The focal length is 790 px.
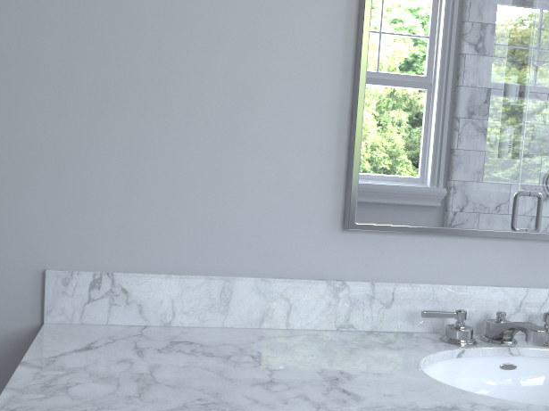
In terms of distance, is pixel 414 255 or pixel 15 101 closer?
pixel 15 101

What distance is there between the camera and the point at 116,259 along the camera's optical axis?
64.8 inches

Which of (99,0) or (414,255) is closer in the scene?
(99,0)

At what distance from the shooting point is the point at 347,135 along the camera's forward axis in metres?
1.70

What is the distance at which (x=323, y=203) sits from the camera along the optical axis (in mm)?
1703

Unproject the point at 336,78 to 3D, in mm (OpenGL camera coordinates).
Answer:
(133, 270, -1686)

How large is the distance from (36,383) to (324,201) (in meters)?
0.73

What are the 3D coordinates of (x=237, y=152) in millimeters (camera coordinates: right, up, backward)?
(-76, 111, -1668)

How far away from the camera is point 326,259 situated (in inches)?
67.4

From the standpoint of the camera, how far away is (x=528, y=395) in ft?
5.38

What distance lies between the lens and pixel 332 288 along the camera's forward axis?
1699 mm

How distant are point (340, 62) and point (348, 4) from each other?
0.40ft

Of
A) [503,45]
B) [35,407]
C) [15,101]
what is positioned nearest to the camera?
[35,407]

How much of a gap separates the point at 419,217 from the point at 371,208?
109mm

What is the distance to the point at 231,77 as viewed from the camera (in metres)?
1.65

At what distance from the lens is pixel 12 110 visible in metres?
1.60

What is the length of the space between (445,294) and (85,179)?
0.81 m

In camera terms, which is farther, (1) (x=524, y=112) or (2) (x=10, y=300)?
(1) (x=524, y=112)

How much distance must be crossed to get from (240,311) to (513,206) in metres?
0.65

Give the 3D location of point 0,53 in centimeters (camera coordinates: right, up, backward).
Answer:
(-53, 30, -158)

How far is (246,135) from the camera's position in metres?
1.67

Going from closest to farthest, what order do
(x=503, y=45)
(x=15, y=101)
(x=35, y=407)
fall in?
(x=35, y=407), (x=15, y=101), (x=503, y=45)

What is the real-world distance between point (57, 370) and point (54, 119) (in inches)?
21.6
